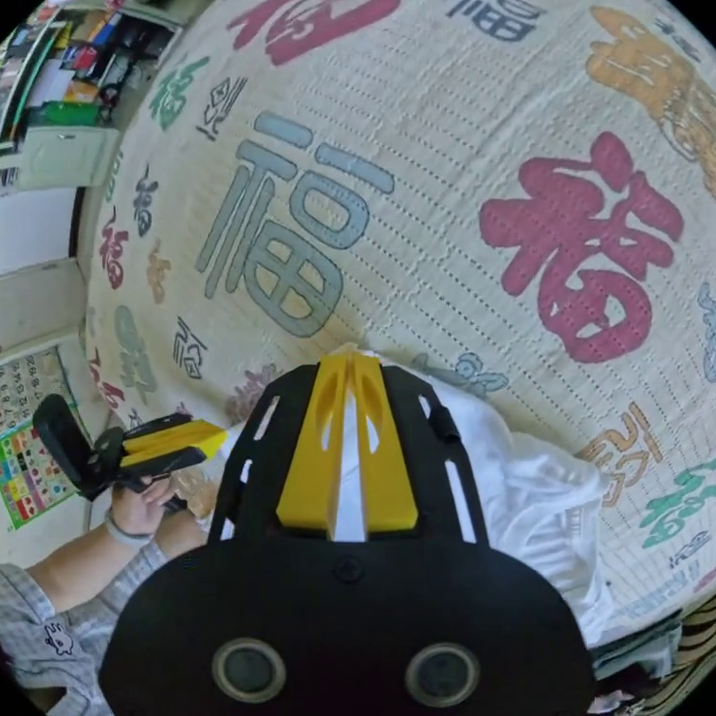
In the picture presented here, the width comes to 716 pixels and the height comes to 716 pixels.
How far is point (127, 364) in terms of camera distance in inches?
12.78

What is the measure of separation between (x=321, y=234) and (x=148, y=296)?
0.791ft

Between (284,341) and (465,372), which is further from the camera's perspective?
(284,341)

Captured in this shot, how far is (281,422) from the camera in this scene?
0.082 m

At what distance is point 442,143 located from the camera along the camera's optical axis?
0.109 m

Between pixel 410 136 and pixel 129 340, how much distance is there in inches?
16.34

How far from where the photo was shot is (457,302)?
0.437ft

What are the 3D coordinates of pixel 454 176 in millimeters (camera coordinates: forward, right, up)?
(113, 49, 92)

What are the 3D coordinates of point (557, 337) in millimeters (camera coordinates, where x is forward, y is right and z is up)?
(116, 104, 11)

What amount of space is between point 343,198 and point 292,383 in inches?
4.34

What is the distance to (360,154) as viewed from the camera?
126 mm

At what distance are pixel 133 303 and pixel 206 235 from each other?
189mm

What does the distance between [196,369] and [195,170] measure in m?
0.189

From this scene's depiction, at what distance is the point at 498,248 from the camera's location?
117mm

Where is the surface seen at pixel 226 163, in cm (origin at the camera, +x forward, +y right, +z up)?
(16.0, -10.1, 15.1)

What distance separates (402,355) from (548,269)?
3.65 inches

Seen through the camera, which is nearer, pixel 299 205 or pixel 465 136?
pixel 465 136

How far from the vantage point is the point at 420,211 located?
0.413 ft

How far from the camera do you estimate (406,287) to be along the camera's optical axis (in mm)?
141

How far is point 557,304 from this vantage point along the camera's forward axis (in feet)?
0.369

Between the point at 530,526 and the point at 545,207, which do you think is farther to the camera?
the point at 530,526
